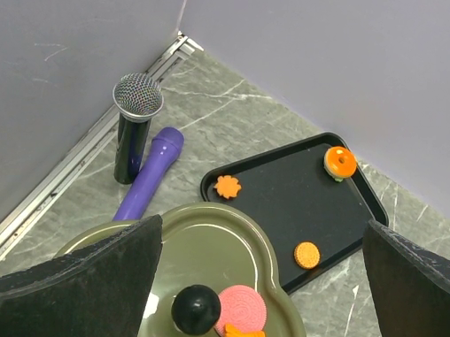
If the black tray near (289, 195) had to go to where the round orange biscuit near (306, 253) is, what would the move be in the camera's left/right, up/down and forward/back directions?
right 2.9 cm / down 10.2 cm / back 4.6 cm
Is the round orange biscuit too wide relative to a 2.3 cm gripper opening?
yep
